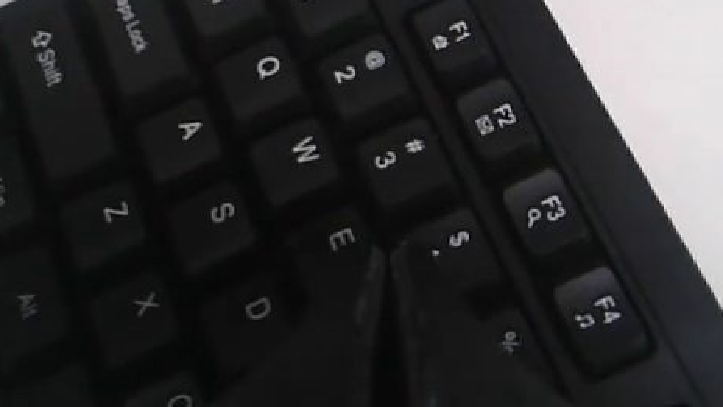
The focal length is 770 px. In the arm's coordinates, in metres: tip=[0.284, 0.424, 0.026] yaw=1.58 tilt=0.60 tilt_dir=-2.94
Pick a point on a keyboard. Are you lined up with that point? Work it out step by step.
Keyboard: at (323, 70)
Going straight down, the gripper lands at: (396, 338)
Offset right in the picture ≈ -0.016 m
Offset up in the picture ≈ 0.051 m
Picture right, in the arm's axes = (cos(yaw), sin(yaw)) = (cos(1.58), sin(1.58)) = (-0.009, 1.000)
Picture up, in the arm's axes = (-sin(yaw), cos(yaw)) = (-1.000, -0.009)
Move = offset right × picture right + offset up × picture up = -0.016 × (-0.009, 1.000) + 0.051 × (-1.000, -0.009) = (-0.051, -0.016) m
Goal = tip + move = (0.284, 0.424) + (-0.051, -0.016) = (0.233, 0.408) m
Distance to move = √((-0.051)² + (-0.016)²) = 0.053 m
Lined up (within 0.02 m)? 0.053 ≥ 0.02, so no
